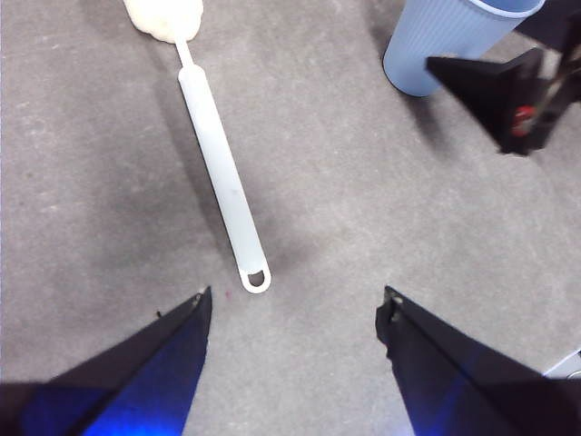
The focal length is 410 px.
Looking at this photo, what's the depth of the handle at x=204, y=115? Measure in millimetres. Maybe 290 millimetres.
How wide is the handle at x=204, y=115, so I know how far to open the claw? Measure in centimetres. Probably around 1.9 centimetres.
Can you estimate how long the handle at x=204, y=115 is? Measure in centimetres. Somewhere around 17.1 centimetres.
